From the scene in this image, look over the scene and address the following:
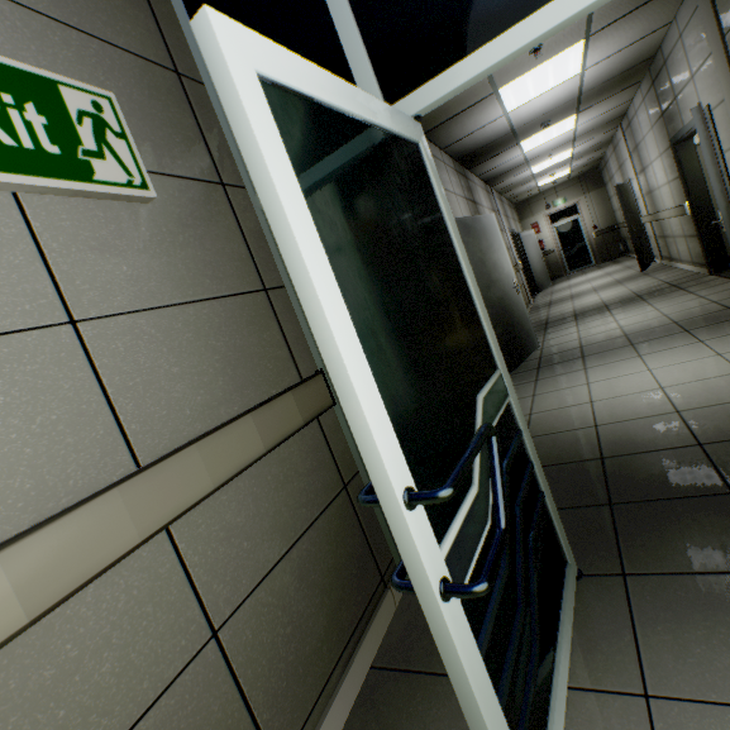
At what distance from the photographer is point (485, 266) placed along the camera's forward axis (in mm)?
5108

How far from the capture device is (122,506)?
1043 millimetres

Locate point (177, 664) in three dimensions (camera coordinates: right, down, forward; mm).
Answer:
(-498, 796, 1111)

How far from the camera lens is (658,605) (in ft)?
4.85

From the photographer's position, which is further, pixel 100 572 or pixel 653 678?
pixel 653 678

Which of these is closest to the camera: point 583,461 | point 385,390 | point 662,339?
point 385,390

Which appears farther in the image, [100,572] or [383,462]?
[100,572]

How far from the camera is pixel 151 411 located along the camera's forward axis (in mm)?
1224

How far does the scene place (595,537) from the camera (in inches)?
75.3

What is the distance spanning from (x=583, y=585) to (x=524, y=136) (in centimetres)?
749

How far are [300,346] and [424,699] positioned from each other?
1.45 m

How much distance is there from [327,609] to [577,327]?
19.7 feet

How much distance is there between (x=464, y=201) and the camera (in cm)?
665

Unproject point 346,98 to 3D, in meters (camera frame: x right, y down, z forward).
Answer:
(-0.05, -0.73, 1.08)

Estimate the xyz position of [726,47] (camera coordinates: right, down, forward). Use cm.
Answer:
(345, -304, 372)

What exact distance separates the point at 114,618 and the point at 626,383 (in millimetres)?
3797

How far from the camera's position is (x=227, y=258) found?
1.65 meters

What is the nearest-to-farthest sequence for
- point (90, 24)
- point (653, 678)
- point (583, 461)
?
point (653, 678) → point (90, 24) → point (583, 461)

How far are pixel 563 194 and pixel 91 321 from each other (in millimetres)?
17092

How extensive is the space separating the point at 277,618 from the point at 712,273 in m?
7.77

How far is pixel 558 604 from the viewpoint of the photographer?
151 cm

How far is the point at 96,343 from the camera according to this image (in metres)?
1.14

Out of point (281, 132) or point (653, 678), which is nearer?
point (281, 132)
